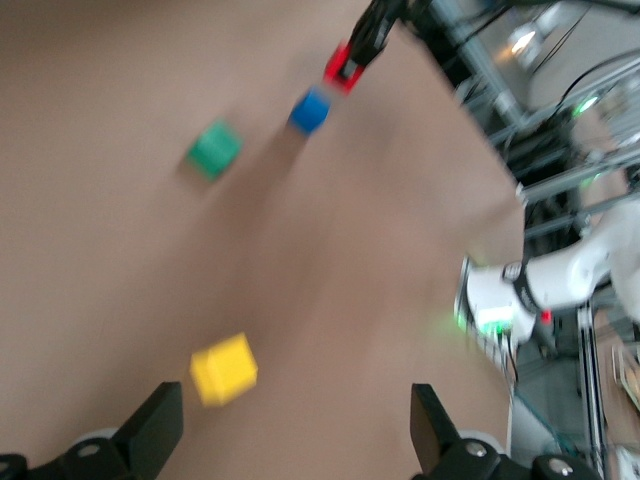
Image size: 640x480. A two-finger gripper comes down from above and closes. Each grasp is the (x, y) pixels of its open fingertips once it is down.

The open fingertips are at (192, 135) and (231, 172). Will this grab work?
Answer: Yes

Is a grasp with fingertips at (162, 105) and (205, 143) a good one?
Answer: No

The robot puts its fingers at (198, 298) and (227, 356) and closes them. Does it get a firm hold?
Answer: No

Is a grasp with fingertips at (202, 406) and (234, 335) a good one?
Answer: Yes

